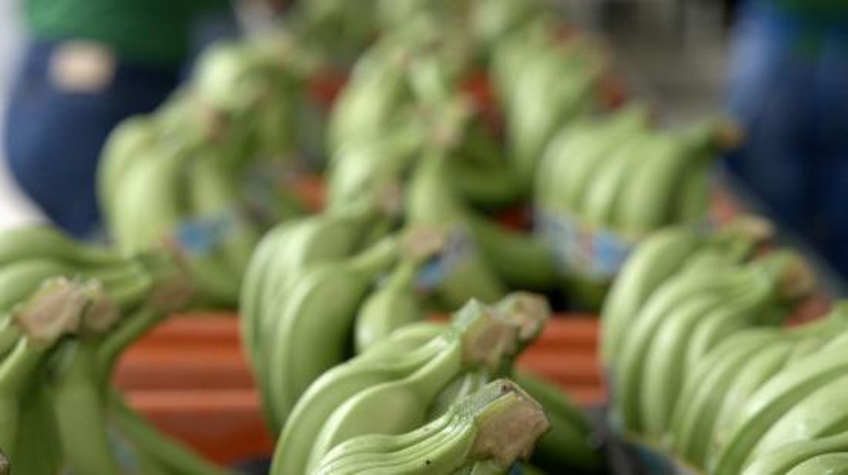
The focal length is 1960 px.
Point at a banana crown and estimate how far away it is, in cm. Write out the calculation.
Pixel: (63, 310)
Edge pixels: (14, 318), (113, 309)
Span in the image = √((113 - 14)² + (318 - 309)²) = 99 px
Physical span ≈ 6.9 cm
Distance from the camera = focal length × physical span / span in the image = 1960 × 6.9 / 99 = 136.6 cm
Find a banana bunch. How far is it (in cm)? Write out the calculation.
Pixel: (213, 161)
Edge pixels: (154, 247), (290, 37)
Span in the image = √((290 - 154)² + (247 - 37)²) = 250 px
Physical span ≈ 26.2 cm
Distance from the camera = focal length × physical span / span in the image = 1960 × 26.2 / 250 = 205.4 cm
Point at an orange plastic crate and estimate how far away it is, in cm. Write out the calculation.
Pixel: (227, 392)
Edge pixels: (121, 387), (597, 360)
Span in the image = √((597 - 121)² + (387 - 360)²) = 477 px
Physical span ≈ 43.2 cm
Distance from the camera = focal length × physical span / span in the image = 1960 × 43.2 / 477 = 177.5 cm
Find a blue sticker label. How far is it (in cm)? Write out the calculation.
Pixel: (582, 245)
Edge pixels: (537, 222), (622, 264)
Span in the image = √((622 - 537)² + (264 - 222)²) = 95 px
Physical span ≈ 9.7 cm
Distance from the camera = focal length × physical span / span in the image = 1960 × 9.7 / 95 = 200.1 cm
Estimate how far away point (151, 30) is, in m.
2.83
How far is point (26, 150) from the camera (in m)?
2.85
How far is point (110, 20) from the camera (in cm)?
278.7
